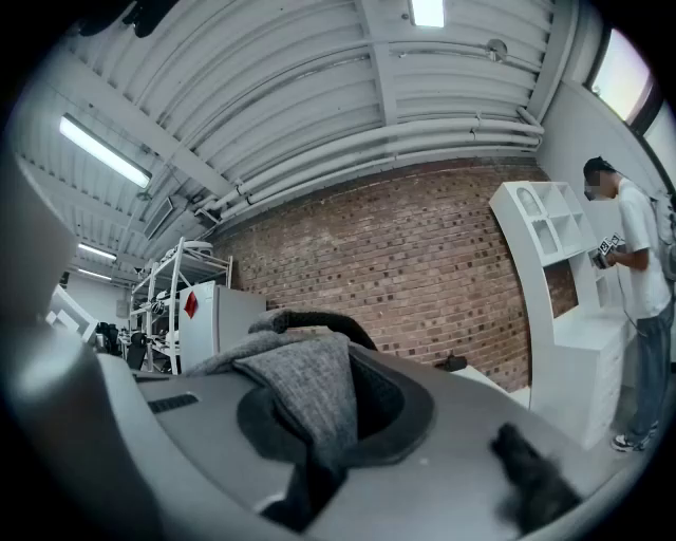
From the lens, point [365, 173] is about 1.48 meters away.
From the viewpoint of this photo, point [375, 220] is 1.32 meters away.
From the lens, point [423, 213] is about 1.21 meters away.
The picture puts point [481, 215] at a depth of 1.06 meters.
